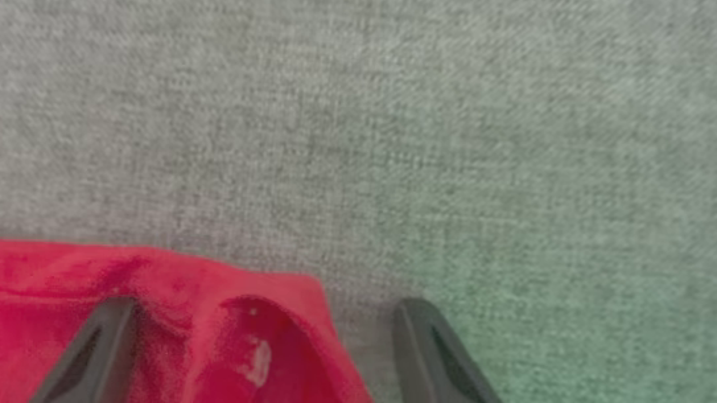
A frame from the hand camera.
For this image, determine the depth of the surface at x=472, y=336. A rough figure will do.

12 cm.

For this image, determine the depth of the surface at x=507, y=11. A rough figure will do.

12 cm.

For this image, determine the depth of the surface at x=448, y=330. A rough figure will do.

10 cm.

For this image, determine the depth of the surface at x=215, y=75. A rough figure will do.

12 cm.

